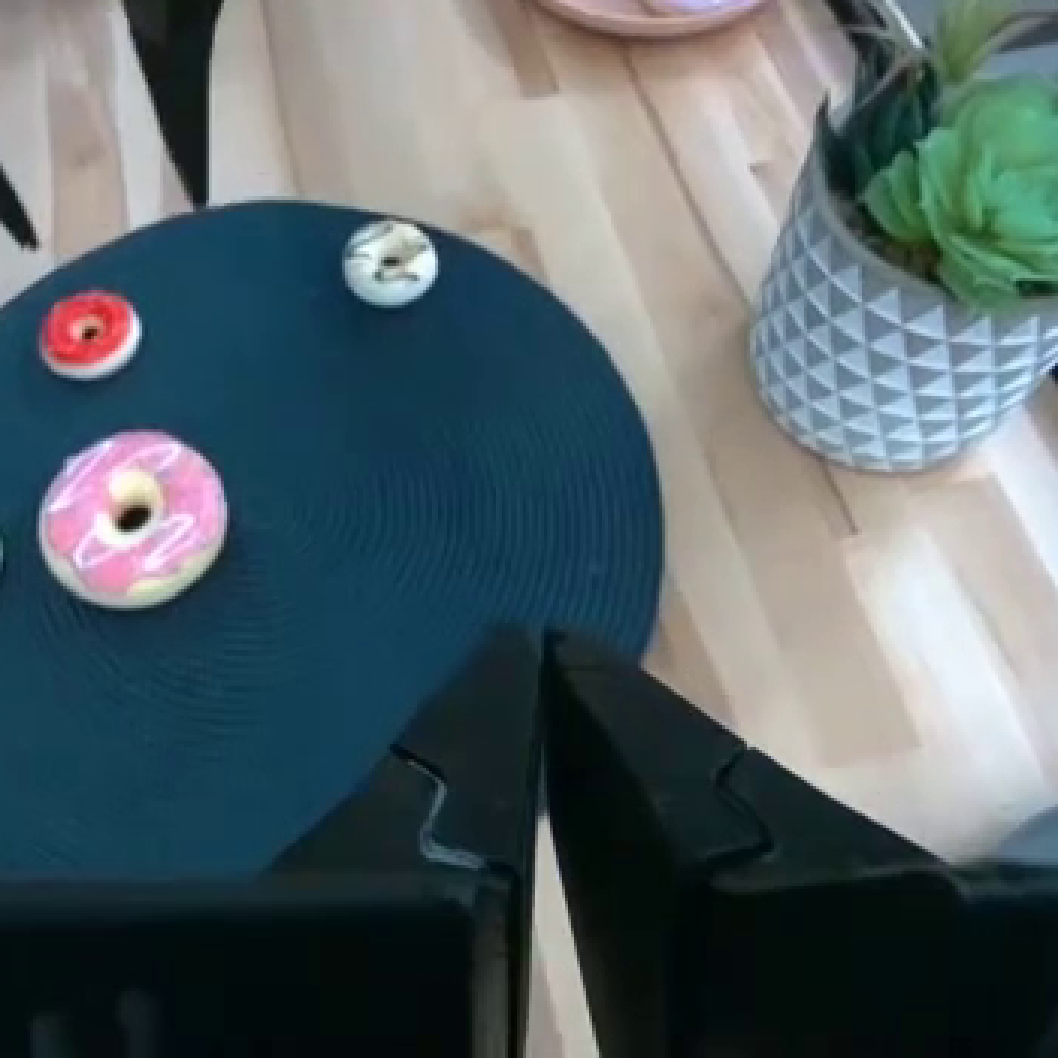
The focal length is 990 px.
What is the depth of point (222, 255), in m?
0.54
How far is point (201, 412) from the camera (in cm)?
49.0
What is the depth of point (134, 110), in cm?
59.7
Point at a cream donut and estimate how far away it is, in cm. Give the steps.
Location: (391, 261)
Endpoints: (343, 262), (436, 262)
Span in the image = 436 - 343 = 93 px
Physical span ~ 4.9 cm
Distance = focal length * physical span / span in the image = 990 * 4.9 / 93 = 52.2 cm
